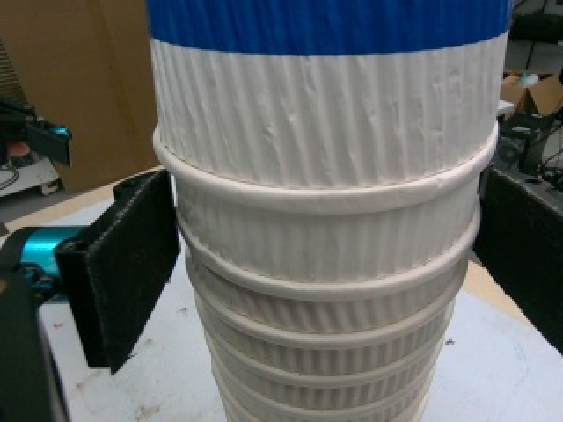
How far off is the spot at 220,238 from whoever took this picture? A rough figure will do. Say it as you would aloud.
Seven centimetres.
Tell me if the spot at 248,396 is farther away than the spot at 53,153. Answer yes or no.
No.
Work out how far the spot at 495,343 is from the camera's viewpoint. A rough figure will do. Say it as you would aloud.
Thirty-seven centimetres.
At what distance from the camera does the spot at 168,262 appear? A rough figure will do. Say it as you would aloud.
Ten centimetres.
